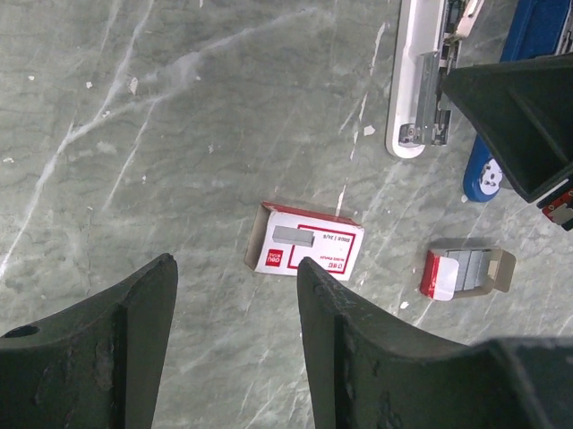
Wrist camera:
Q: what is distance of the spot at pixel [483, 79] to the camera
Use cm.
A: Approx. 19.9cm.
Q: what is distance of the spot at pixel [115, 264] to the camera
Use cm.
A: Approx. 19.4cm.
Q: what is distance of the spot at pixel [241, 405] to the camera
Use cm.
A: Approx. 25.6cm.
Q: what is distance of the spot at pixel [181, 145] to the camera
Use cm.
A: Approx. 19.6cm.
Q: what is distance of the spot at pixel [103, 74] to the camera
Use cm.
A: Approx. 17.1cm.
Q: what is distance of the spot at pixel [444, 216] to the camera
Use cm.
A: Approx. 30.7cm.
